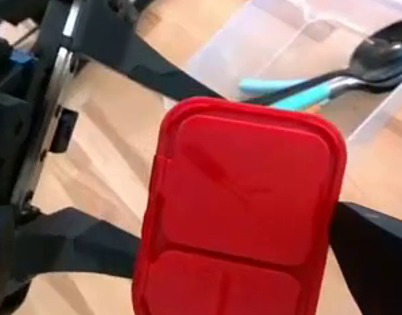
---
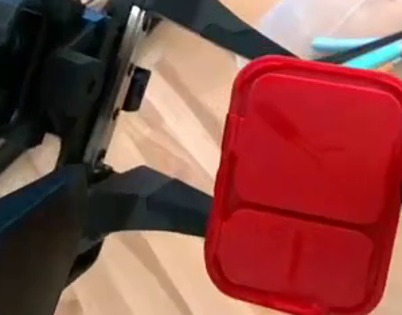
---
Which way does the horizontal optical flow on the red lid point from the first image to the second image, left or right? Right.
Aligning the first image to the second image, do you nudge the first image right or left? Right.
